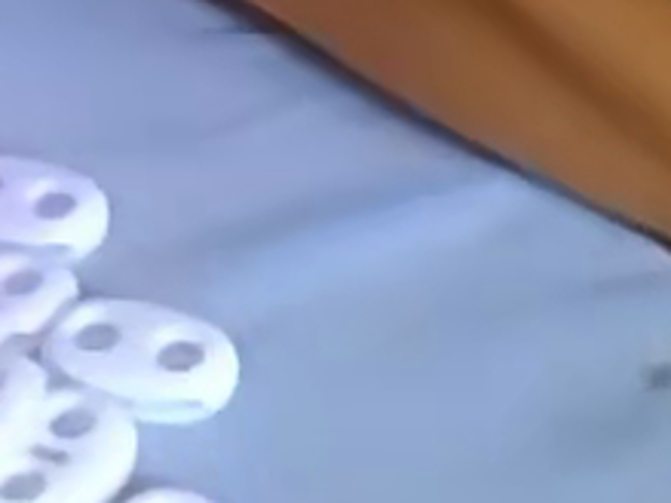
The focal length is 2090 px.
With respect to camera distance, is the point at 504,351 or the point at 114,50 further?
the point at 114,50

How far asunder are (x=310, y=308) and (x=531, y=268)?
27 mm

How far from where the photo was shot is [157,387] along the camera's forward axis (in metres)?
0.23

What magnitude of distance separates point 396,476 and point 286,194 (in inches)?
1.94

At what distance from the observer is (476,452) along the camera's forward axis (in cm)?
23.2

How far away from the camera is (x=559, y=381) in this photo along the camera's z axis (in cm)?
24.0

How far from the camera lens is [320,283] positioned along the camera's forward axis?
25.0 centimetres

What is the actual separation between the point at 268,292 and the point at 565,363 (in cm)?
3.5

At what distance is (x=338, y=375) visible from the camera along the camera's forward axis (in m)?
0.24

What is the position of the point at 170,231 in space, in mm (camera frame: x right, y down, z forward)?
(-20, -2, 258)

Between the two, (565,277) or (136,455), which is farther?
(565,277)

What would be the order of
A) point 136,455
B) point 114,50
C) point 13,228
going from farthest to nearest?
point 114,50, point 13,228, point 136,455

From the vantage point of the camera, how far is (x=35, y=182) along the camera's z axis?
0.833 feet

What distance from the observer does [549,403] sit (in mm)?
237

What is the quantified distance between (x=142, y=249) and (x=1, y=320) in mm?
24

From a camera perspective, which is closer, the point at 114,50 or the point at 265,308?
the point at 265,308

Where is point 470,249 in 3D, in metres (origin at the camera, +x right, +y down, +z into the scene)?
(0.016, 0.000, 0.256)

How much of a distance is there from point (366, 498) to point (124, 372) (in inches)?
1.21

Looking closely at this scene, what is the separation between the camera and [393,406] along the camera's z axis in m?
0.24

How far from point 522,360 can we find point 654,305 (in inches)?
0.73

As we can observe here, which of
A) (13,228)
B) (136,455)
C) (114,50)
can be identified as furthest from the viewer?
(114,50)

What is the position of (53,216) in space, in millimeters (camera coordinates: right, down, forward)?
(-34, -4, 253)

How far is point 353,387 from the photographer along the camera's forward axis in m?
0.24
